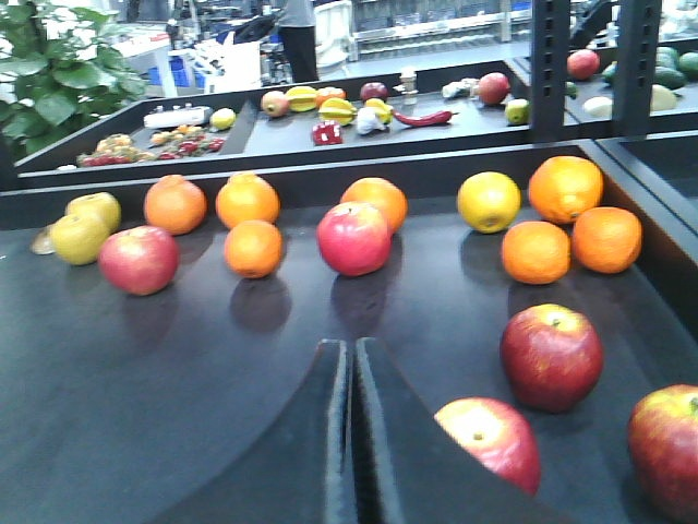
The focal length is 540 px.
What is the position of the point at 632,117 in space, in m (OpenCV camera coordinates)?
(0.443, -0.200, 0.843)

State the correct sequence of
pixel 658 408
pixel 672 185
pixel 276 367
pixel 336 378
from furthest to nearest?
pixel 672 185 → pixel 276 367 → pixel 658 408 → pixel 336 378

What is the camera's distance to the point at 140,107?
5.583ft

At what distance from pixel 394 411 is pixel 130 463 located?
44.8 centimetres

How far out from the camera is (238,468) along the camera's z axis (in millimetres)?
71

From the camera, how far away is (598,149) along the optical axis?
2.706 feet

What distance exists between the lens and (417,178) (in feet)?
2.95

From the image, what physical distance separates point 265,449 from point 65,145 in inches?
57.67

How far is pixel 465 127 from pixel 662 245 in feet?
2.42

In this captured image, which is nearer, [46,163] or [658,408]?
[658,408]

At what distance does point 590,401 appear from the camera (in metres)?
0.46

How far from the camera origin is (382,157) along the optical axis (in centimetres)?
99.4

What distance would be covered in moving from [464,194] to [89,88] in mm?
2109

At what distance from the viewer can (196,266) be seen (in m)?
0.79

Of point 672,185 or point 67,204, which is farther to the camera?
point 67,204

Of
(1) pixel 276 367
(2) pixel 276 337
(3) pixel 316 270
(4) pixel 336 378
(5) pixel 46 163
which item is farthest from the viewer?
(5) pixel 46 163

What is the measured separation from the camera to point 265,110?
5.178 feet

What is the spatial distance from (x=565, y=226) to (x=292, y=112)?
1066mm

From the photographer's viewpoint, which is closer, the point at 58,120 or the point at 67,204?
the point at 67,204

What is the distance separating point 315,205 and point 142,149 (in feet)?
2.37

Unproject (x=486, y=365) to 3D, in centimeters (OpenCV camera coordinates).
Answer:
(13.3, 11.3, 51.2)

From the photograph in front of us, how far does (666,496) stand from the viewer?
0.34 metres

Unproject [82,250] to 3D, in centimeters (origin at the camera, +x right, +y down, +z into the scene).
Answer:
(-39.7, 0.7, 81.9)
